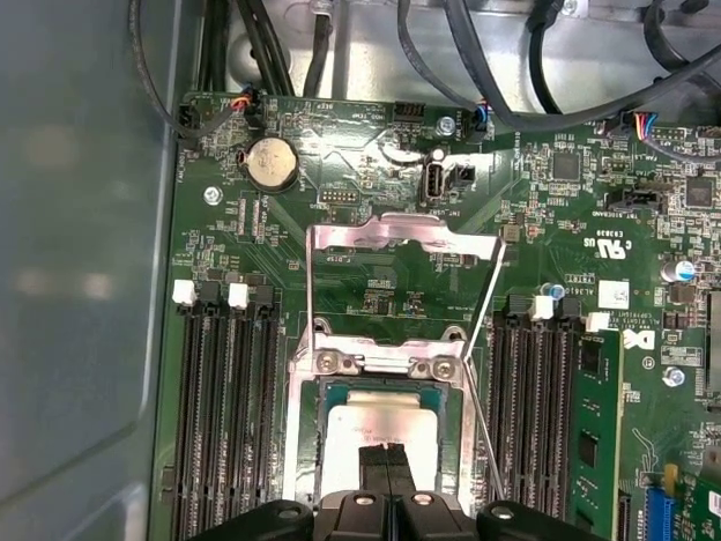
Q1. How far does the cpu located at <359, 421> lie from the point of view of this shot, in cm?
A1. 17.6 centimetres

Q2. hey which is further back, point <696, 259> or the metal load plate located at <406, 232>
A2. Point <696, 259>

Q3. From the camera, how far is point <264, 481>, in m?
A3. 0.180 metres

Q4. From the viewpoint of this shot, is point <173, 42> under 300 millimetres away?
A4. Yes

